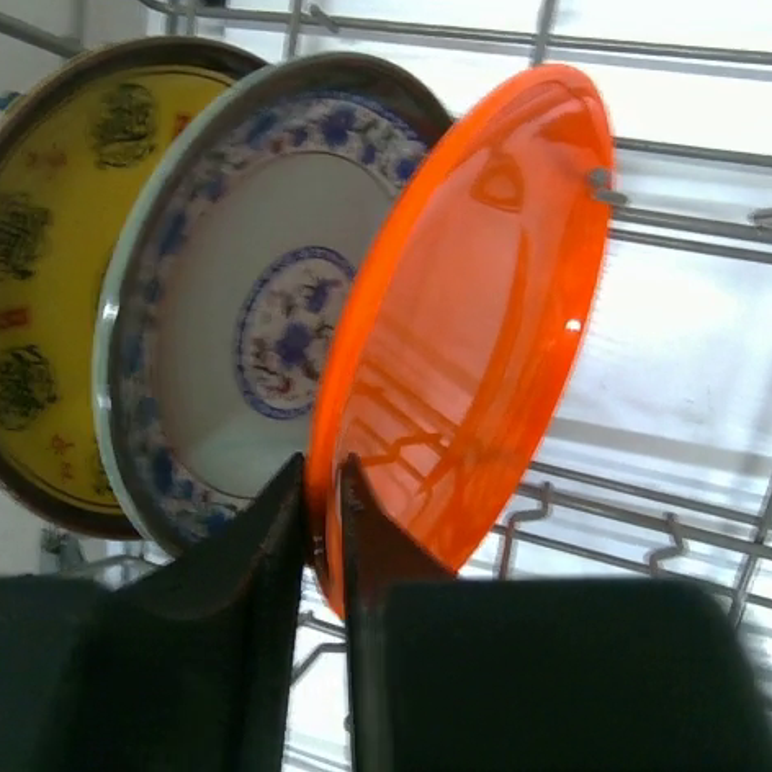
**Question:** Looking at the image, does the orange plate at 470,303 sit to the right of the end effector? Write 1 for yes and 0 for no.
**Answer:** 1

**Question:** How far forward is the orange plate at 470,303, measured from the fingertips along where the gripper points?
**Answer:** 5.8 centimeters

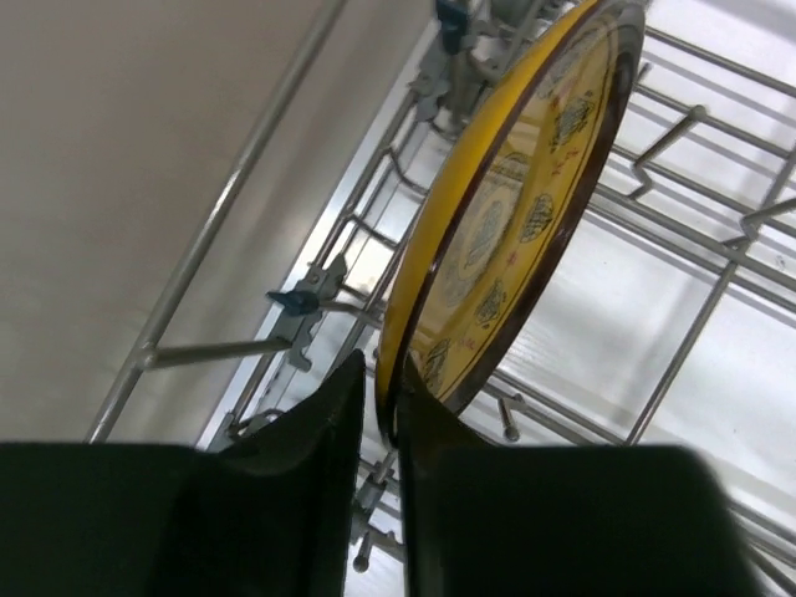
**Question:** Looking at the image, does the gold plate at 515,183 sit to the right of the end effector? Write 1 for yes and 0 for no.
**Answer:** 1

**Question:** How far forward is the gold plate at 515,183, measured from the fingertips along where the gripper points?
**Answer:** 5.3 centimeters

